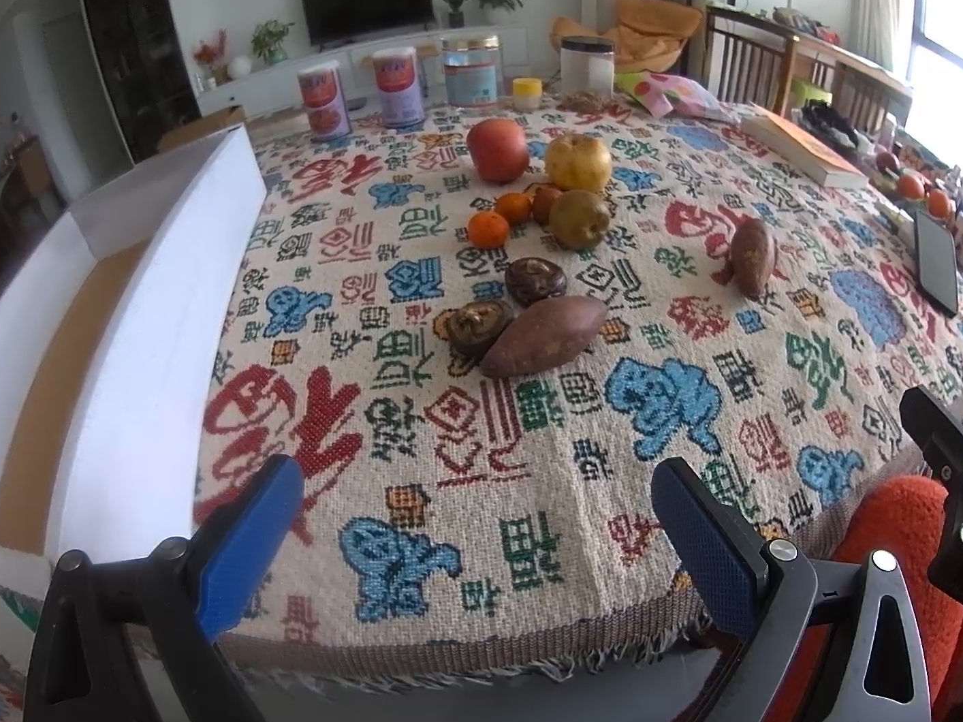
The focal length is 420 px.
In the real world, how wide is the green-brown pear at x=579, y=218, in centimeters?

I'd estimate 4.9 centimeters.

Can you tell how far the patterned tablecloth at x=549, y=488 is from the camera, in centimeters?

I'd say 20.3 centimeters.

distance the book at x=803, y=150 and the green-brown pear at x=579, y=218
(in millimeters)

It's about 462 millimeters.

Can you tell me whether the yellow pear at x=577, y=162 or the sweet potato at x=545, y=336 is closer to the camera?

The sweet potato.

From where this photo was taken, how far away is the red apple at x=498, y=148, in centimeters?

About 37.5 centimeters from the camera.

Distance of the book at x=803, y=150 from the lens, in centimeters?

It's 43.2 centimeters away.

